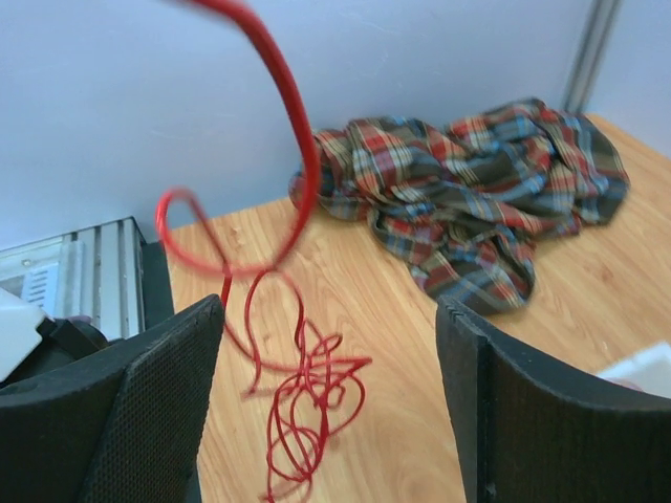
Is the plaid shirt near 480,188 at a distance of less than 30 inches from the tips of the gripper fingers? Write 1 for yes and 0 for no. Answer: 1
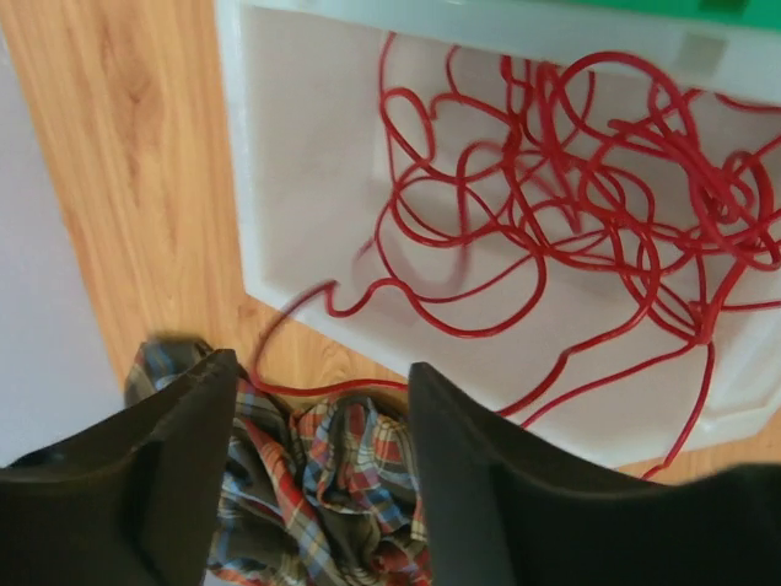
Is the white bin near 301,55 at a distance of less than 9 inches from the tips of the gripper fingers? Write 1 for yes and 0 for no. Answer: 1
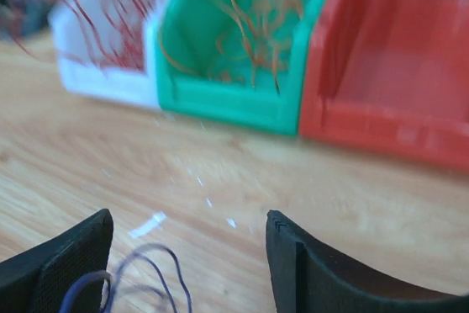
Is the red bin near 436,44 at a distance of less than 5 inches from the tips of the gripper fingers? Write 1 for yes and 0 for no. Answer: 0
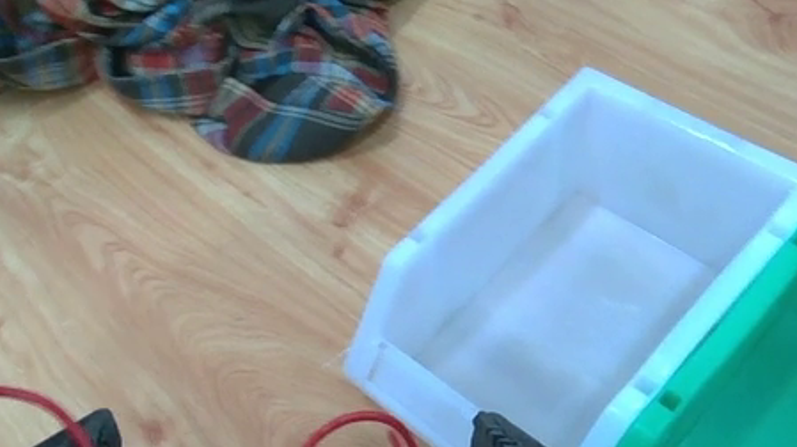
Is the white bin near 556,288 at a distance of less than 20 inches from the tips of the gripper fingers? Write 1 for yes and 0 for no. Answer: 1
